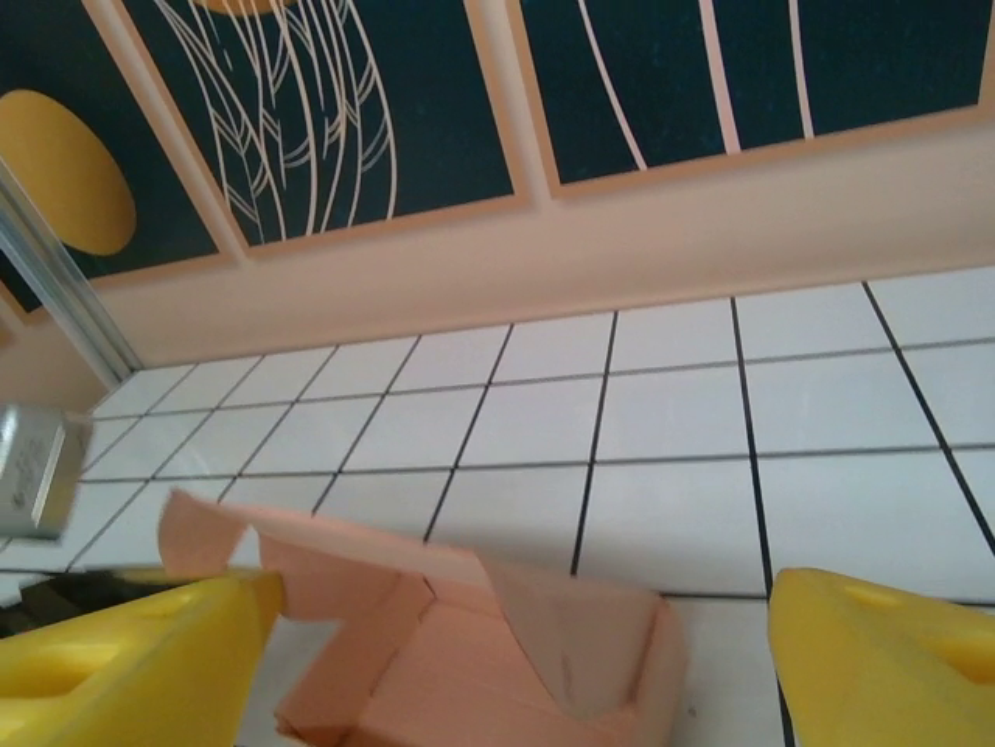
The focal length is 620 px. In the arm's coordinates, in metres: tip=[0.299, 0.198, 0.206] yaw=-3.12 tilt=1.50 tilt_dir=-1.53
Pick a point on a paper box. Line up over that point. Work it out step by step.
Paper box: at (467, 638)
Going straight down, the gripper lands: below the image
Gap right in the image ≈ -0.076 m
Gap up in the image ≈ 0.145 m
Image right, in the arm's axes = (cos(yaw), sin(yaw)) = (cos(-3.12), sin(-3.12)) = (-1.000, -0.022)
Image up, in the arm's axes = (-sin(yaw), cos(yaw)) = (0.022, -1.000)
Move = gap right · image right + gap up · image up = -0.076 · (-1.000, -0.022) + 0.145 · (0.022, -1.000) = (0.079, -0.143) m
New position = tip + move = (0.299, 0.198) + (0.079, -0.143) = (0.378, 0.055) m
Distance to move = √(0.079² + (-0.143)²) = 0.163 m
Lined up before the move (within 0.02 m)? 0.163 ≥ 0.02, so no
